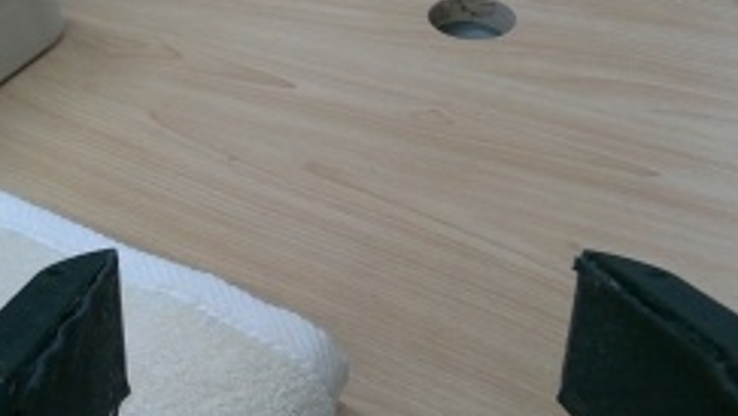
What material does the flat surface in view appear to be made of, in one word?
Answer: Wood
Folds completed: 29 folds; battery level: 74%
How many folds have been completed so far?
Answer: 29 folds
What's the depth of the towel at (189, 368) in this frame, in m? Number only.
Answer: 0.17
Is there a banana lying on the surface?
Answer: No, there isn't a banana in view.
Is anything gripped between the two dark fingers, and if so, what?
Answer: Nothing, the gripper is open
